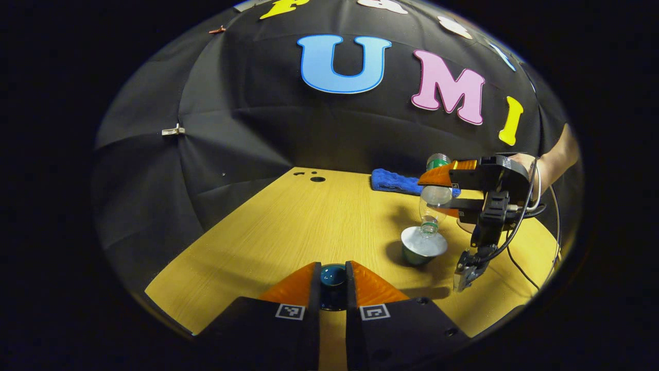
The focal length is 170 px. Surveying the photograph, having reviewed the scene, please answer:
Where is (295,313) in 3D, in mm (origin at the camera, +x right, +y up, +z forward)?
(-17, -70, 59)

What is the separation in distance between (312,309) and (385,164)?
0.618 m

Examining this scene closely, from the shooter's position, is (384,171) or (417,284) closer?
(417,284)

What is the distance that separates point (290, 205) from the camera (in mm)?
402

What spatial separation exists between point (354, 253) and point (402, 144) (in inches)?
19.41

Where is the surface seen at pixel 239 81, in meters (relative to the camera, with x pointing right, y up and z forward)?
(-0.361, 0.489, 0.444)

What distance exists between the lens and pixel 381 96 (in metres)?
0.464

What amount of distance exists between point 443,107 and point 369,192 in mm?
473

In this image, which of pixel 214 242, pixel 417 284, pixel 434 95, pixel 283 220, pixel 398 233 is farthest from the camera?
pixel 434 95

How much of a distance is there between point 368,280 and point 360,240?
189 mm

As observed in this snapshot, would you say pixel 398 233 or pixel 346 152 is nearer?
pixel 398 233

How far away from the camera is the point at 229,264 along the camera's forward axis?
0.194m

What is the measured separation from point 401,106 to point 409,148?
182 mm

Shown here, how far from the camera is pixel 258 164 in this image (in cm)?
63.1

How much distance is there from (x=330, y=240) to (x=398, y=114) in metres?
0.517

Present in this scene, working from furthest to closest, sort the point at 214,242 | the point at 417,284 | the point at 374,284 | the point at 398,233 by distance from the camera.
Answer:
the point at 398,233
the point at 214,242
the point at 417,284
the point at 374,284

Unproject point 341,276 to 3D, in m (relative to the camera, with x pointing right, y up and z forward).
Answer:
(0.009, -0.081, 0.118)

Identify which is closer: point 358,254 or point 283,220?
point 358,254

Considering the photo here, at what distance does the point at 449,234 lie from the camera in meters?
0.288

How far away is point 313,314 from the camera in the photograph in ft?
0.212

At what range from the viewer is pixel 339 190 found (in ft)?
1.684

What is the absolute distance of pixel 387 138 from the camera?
551 millimetres

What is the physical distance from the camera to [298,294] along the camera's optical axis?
8.5cm
